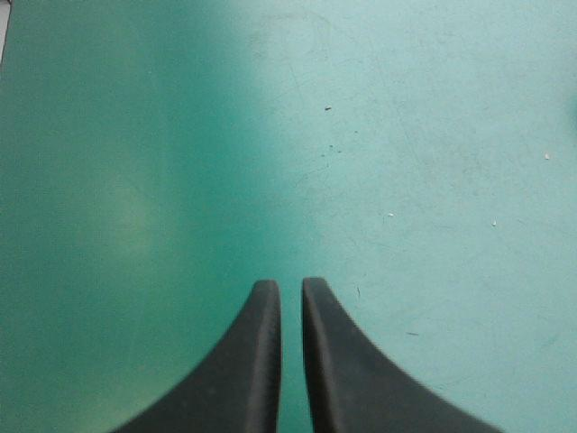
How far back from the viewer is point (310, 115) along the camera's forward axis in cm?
45.7

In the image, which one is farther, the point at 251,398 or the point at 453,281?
the point at 453,281

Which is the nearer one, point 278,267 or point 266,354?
point 266,354

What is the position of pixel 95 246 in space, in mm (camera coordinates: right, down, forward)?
(-175, 48, 413)

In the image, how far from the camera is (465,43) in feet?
1.55

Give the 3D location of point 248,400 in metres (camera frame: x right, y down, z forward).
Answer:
(-0.005, 0.030, 0.066)

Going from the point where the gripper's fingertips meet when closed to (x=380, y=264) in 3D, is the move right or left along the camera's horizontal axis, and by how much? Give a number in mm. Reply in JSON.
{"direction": "right", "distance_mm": 78}

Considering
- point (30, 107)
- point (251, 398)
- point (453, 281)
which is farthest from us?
point (30, 107)

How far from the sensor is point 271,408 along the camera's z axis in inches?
3.47

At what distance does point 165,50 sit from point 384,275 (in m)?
0.35

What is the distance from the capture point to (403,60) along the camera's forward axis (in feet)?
1.56

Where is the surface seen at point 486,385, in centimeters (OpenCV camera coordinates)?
(14.5, 13.8, 32.4)

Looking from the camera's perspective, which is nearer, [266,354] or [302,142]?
[266,354]

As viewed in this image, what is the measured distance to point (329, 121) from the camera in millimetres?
451

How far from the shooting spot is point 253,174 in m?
0.43

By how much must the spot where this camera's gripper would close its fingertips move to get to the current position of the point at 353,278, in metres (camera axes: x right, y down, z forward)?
(0.056, 0.039, 0.252)

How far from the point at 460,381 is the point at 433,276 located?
0.08 meters

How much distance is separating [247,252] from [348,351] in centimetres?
31.8

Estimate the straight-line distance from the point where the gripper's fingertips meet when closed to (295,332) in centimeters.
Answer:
25.0

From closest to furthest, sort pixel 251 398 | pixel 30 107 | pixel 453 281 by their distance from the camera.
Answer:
pixel 251 398
pixel 453 281
pixel 30 107

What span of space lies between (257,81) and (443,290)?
0.28m

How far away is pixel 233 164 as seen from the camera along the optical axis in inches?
17.29

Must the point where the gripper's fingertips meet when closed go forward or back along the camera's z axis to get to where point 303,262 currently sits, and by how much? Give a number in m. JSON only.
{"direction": "forward", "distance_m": 0.264}

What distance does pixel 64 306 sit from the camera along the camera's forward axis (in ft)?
1.28

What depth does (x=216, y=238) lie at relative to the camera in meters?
0.40

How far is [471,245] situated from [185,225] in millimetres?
251

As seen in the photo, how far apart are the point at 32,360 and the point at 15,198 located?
0.16 m
